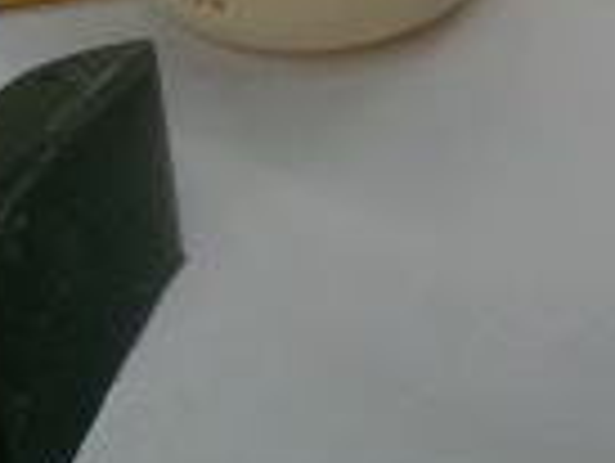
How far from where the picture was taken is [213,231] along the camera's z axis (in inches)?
8.34

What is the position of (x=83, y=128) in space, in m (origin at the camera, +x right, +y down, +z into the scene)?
(-0.018, -0.009, 0.086)

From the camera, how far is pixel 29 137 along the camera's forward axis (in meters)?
0.084

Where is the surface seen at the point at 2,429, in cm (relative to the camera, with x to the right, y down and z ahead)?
(-2.1, 1.4, 7.8)

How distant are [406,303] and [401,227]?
21 mm

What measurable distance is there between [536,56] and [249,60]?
7.2 cm

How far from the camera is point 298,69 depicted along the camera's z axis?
0.810ft

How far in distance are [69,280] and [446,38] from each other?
0.181 m

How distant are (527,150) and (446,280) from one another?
0.041 meters

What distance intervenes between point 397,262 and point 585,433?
0.053m

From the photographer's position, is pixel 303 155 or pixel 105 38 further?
pixel 105 38

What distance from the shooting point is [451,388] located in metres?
0.176

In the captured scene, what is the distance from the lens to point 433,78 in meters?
0.238

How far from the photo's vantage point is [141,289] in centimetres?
9.8

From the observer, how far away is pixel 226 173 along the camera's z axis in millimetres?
223

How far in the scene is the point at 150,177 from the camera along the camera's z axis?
0.098 meters

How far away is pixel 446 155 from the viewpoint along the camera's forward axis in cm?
21.8

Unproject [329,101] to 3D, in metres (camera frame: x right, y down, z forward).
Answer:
(0.006, -0.031, 0.236)
